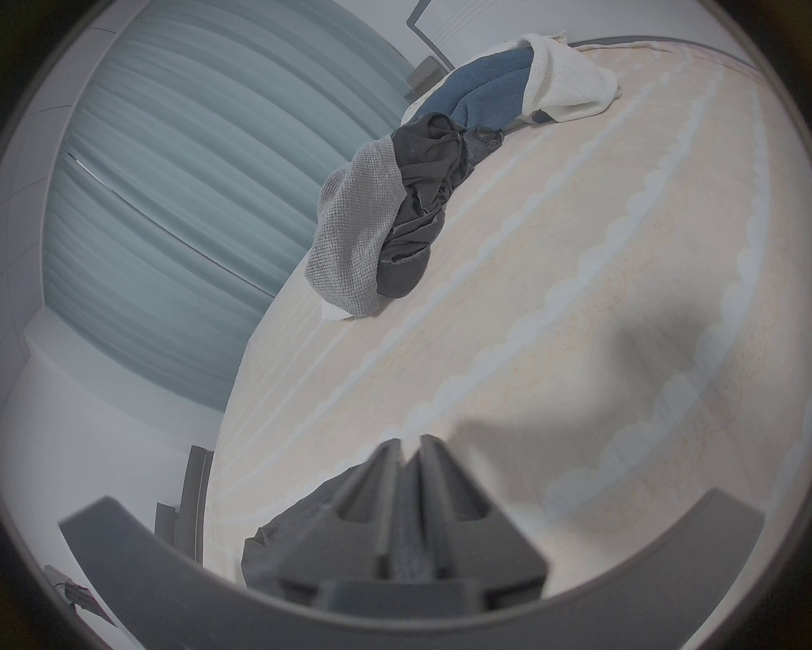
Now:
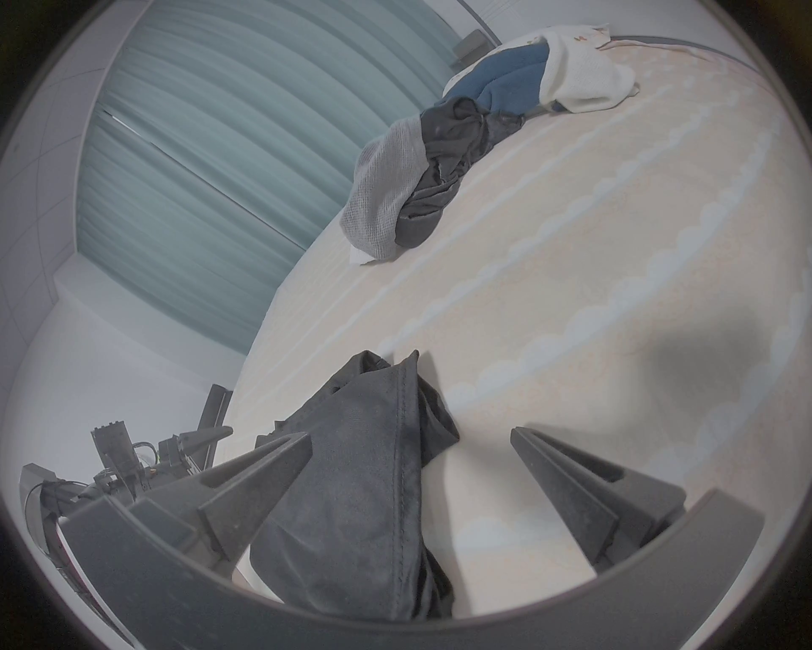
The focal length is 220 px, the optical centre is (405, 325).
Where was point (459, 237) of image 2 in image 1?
[463, 281]
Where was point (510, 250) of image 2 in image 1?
[547, 297]
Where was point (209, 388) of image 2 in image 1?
[188, 450]
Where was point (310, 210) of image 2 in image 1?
[276, 256]
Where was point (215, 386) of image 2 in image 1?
[194, 448]
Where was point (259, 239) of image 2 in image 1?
[226, 289]
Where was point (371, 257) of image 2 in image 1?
[348, 313]
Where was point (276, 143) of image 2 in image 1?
[237, 188]
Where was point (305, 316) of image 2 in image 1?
[279, 381]
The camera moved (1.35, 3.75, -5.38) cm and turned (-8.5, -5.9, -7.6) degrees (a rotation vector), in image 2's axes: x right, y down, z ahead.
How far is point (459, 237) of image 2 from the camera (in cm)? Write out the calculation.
Match in image 1: (463, 281)
Lens distortion: small
Without the rotation = (463, 281) rotated by (8.5, 5.9, 7.6) degrees = (499, 254)
Parallax in x = 499 - 459 = 40 px
Pixels from centre = 499 - 405 = 94 px
Depth = (focal length * move right - pixels from centre * move ahead) / parallax = (220 * 1.35 - 94 * (-5.38)) / 40 = (297 - (-505.72)) / 40 = 802.72 / 40 = 20.1 cm
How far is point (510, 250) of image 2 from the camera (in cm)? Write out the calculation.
Match in image 1: (547, 297)
Lens distortion: too large to triangulate
Depth by eye: about 15.2 cm
